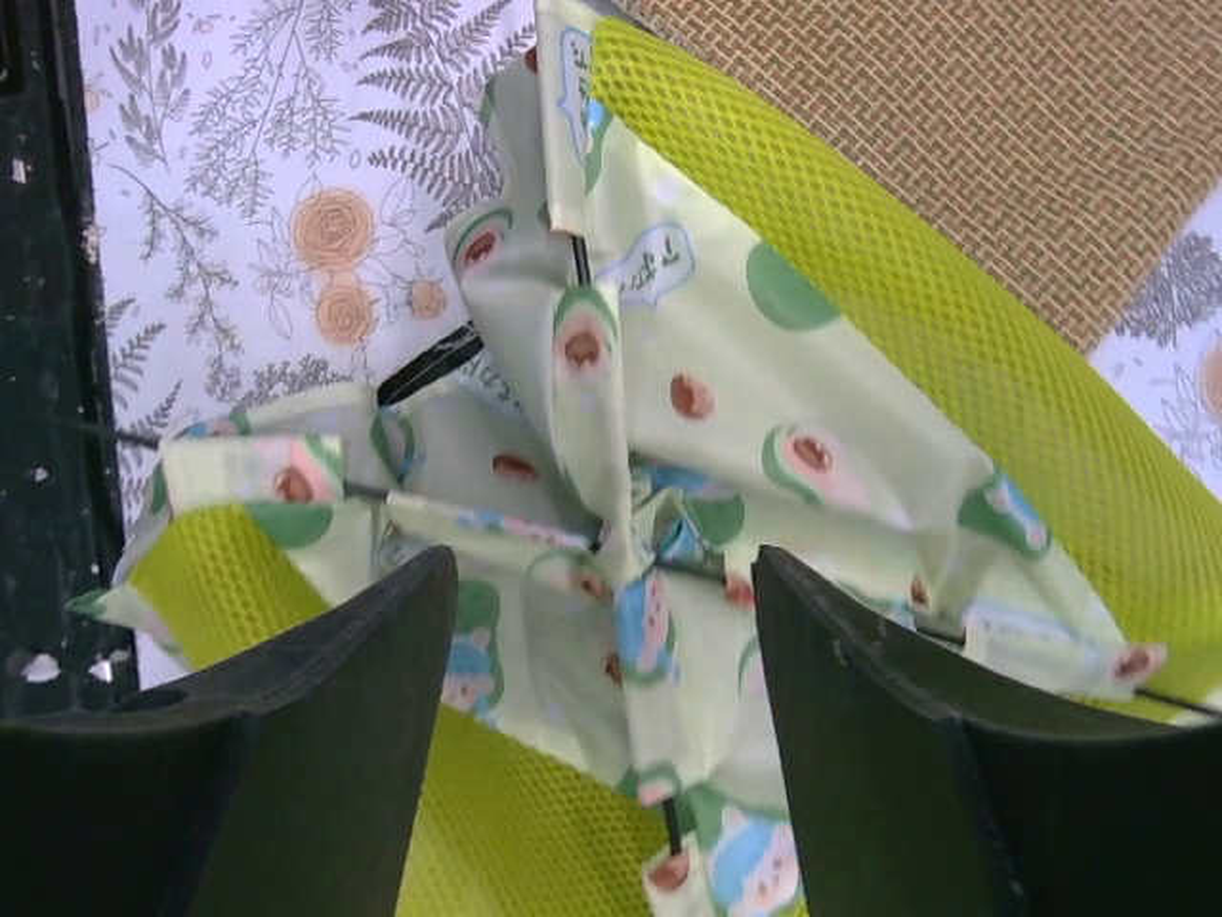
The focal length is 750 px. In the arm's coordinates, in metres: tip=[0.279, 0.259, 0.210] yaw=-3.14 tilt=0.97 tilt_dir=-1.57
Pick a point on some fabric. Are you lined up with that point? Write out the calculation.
Fabric: pixel (986, 109)
Where the gripper would land if lowered vertically: (610, 556)
Error right in the image ≈ 0.168 m
Error up in the image ≈ 0.199 m
Image right, in the arm's axes = (cos(yaw), sin(yaw)) = (cos(-3.14), sin(-3.14)) = (-1.000, -0.002)
Image up, in the arm's axes = (-sin(yaw), cos(yaw)) = (0.002, -1.000)
Move = error right × image right + error up × image up = 0.168 × (-1.000, -0.002) + 0.199 × (0.002, -1.000) = (-0.168, -0.199) m
Target = tip + move = (0.279, 0.259) + (-0.168, -0.199) = (0.111, 0.060) m
Length of the move = √((-0.168)² + (-0.199)²) = 0.260 m
Lined up (within 0.02 m)? 0.260 ≥ 0.02, so no
